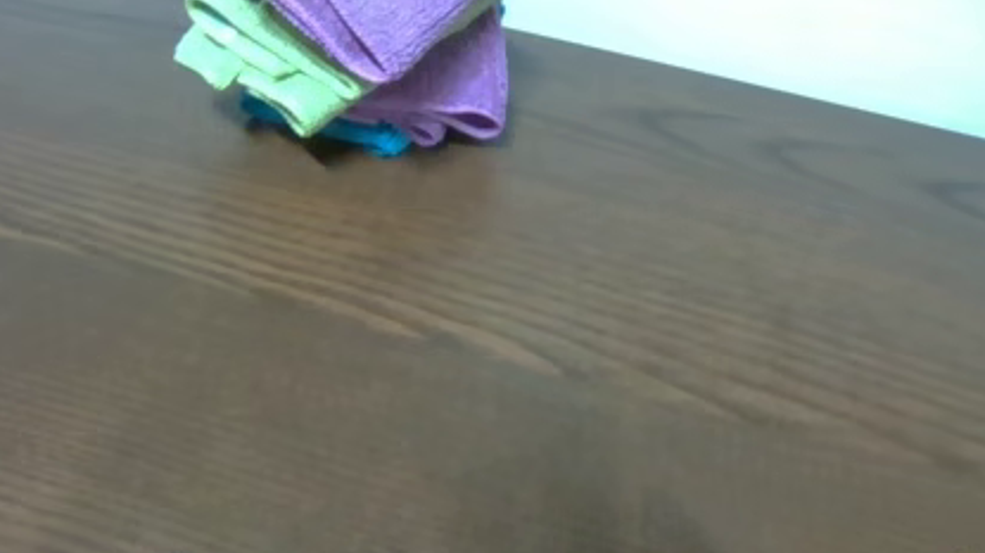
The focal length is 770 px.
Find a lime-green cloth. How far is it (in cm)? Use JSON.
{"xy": [245, 46], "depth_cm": 37.3}
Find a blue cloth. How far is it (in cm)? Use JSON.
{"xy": [380, 138], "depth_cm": 42.5}
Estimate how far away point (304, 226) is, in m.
0.376
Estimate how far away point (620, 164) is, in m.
0.464
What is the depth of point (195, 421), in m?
0.282
